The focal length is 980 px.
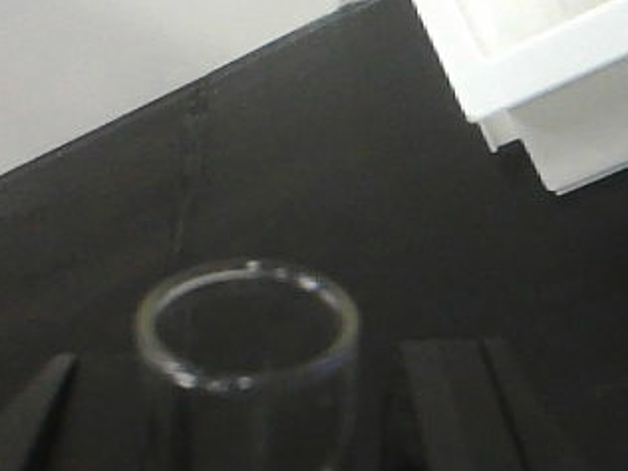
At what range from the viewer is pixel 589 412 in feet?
0.892

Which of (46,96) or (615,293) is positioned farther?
(46,96)

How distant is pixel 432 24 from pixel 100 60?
331 mm

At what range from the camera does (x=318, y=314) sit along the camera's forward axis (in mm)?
102

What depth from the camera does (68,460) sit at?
0.292 feet

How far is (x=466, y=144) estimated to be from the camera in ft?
1.314

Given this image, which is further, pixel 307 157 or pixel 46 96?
pixel 46 96

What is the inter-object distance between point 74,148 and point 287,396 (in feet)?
1.774

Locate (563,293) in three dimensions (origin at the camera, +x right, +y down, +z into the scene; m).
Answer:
(0.077, 0.018, 0.310)

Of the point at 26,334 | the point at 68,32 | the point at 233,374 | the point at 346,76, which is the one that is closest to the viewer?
the point at 233,374

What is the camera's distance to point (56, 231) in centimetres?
52.7

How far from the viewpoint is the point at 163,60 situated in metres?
0.595

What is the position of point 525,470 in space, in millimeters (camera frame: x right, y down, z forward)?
(18, 20, 88)

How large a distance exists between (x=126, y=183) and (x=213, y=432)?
44.9 centimetres

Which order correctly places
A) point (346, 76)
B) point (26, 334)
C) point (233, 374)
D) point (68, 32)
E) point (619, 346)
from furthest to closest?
1. point (68, 32)
2. point (346, 76)
3. point (26, 334)
4. point (619, 346)
5. point (233, 374)

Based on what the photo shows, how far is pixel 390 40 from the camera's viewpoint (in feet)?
1.673

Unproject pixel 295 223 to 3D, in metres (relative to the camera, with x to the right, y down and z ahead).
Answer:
(-0.008, -0.005, 0.417)

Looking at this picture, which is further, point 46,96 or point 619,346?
point 46,96

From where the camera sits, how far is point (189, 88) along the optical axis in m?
0.594

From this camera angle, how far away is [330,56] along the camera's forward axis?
0.530 m

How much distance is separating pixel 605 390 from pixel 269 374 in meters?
0.199

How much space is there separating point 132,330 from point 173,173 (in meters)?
0.122

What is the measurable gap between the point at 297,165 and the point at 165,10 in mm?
178
